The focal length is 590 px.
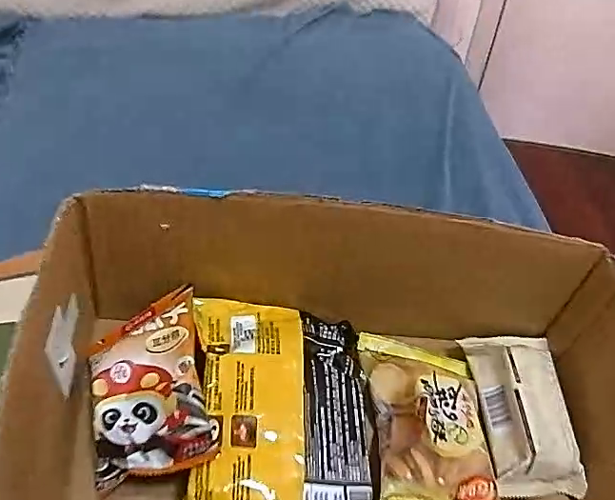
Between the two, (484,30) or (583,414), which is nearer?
(583,414)

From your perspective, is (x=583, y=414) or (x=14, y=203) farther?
(x=14, y=203)

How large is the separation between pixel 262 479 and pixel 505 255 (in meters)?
0.196

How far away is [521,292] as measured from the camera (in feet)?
1.199

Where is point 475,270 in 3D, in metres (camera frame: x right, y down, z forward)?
(0.102, 0.009, 0.349)

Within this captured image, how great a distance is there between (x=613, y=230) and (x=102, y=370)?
1.847m

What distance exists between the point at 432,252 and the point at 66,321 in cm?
20.7

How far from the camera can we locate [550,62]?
1758 millimetres

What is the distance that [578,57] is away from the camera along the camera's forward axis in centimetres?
173.6

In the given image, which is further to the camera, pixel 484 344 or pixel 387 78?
pixel 387 78

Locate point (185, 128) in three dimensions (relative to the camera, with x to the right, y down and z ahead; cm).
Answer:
(-22.2, -23.7, 108.1)

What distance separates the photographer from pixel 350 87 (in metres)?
1.201

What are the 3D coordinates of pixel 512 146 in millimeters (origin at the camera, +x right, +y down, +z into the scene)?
(714, -392, 1964)

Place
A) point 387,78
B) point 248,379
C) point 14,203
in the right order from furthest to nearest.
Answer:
1. point 387,78
2. point 14,203
3. point 248,379

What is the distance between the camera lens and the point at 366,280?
349 millimetres

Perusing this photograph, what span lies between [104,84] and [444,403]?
107.6cm

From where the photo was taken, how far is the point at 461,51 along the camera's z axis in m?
1.695

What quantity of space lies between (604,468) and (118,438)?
286 mm

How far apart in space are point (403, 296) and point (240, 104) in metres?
0.863

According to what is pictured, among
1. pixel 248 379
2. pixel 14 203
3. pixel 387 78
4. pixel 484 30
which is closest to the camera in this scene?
pixel 248 379

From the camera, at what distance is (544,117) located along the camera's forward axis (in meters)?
1.926

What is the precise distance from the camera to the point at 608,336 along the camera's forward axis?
0.334m

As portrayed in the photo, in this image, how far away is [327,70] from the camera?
4.067 ft
